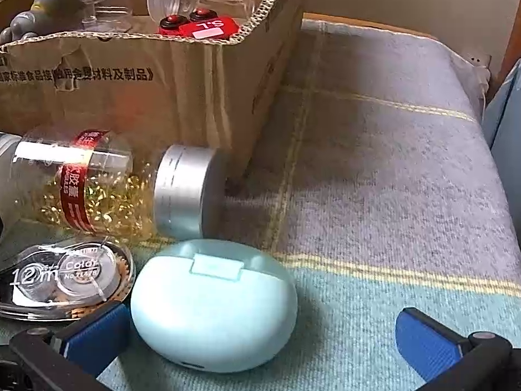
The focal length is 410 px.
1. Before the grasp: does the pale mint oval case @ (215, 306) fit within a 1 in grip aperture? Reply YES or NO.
NO.
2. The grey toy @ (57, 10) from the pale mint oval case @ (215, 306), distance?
Around 10.1 in.
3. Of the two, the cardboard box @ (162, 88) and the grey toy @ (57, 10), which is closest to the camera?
The cardboard box.
